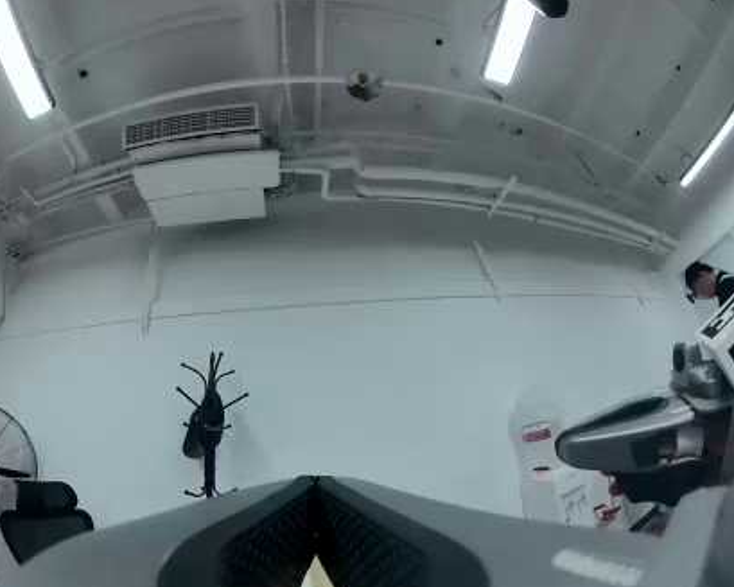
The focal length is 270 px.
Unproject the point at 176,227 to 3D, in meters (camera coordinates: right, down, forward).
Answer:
(-1.547, -0.627, 1.943)

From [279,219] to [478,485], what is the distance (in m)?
2.346

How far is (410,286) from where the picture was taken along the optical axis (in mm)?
2001

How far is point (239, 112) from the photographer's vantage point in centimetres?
136.1

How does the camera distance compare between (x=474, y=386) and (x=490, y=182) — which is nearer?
(x=474, y=386)

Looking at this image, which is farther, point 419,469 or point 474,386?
point 474,386

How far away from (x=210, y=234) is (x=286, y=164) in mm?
861

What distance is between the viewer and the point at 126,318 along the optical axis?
1375mm

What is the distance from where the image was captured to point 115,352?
1.230 metres

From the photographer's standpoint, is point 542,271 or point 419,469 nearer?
point 419,469

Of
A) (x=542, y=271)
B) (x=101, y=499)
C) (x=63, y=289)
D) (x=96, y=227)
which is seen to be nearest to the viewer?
(x=101, y=499)

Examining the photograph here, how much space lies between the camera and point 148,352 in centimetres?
129.2

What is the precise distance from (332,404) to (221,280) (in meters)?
1.136

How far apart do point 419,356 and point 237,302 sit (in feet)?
3.990

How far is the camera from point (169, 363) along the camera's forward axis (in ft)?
4.238

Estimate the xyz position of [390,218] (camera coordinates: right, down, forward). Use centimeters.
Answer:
(20.9, -65.7, 242.2)

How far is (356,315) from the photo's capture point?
176.5 centimetres

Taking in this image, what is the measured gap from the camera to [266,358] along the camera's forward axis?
146.2 cm

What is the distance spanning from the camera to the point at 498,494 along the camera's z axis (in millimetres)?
1282

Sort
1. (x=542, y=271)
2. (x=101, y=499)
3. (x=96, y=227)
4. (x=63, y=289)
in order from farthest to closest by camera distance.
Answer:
(x=542, y=271) > (x=96, y=227) > (x=63, y=289) > (x=101, y=499)

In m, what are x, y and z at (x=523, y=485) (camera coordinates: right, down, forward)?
(1.016, 1.098, 1.334)

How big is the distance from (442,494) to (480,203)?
6.589 feet

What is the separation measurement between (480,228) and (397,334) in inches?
59.96
